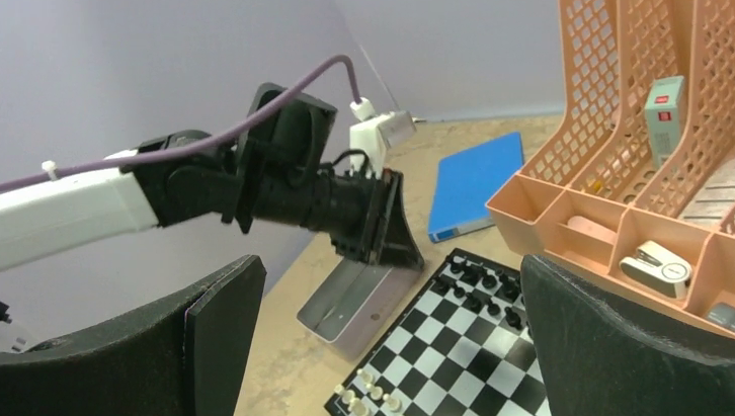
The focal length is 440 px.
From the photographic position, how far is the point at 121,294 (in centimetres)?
73.9

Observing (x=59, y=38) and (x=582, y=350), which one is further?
(x=59, y=38)

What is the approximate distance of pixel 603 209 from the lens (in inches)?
18.24

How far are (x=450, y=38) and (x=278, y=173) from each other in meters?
0.56

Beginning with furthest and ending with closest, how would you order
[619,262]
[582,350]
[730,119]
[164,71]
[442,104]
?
[442,104], [164,71], [730,119], [619,262], [582,350]

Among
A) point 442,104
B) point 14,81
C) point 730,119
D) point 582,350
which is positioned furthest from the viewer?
point 442,104

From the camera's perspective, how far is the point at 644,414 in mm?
72

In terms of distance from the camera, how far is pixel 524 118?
802 millimetres

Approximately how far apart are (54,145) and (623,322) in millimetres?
781

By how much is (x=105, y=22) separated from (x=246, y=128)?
0.49m

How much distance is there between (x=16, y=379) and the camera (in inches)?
2.18

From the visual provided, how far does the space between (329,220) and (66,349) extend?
344mm

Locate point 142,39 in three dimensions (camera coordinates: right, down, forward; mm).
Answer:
(-357, -267, 726)

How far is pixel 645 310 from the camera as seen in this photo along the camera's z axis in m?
0.09

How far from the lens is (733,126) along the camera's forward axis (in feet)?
1.62

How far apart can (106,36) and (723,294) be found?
2.851 ft

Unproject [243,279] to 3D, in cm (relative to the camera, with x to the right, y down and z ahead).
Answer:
(-3.6, 2.1, 13.2)

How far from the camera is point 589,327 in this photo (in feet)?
0.31

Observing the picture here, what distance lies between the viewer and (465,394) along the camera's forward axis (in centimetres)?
46.4

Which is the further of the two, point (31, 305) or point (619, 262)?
point (31, 305)

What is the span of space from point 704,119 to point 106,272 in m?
0.85

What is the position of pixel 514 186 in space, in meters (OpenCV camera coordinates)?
(0.194, -0.028, 0.566)

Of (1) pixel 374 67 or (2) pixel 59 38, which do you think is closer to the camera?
(2) pixel 59 38
